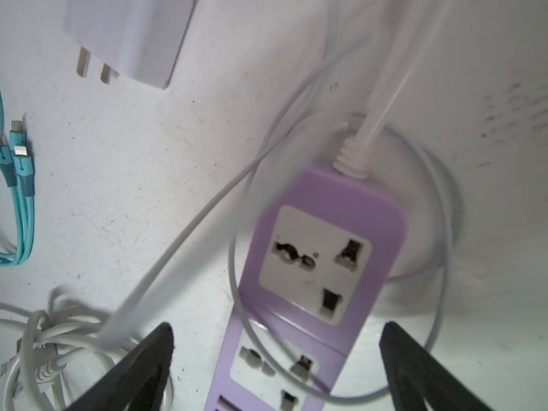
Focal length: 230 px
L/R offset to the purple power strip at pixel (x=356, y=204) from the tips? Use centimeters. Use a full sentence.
The lateral move that lines the hand up with the purple power strip at pixel (x=356, y=204) is 2.7 centimeters right.

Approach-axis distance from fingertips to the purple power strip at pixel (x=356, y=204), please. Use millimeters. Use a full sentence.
Only counting the approach direction, the purple power strip at pixel (x=356, y=204) is forward of the fingertip plane by 7 millimeters.

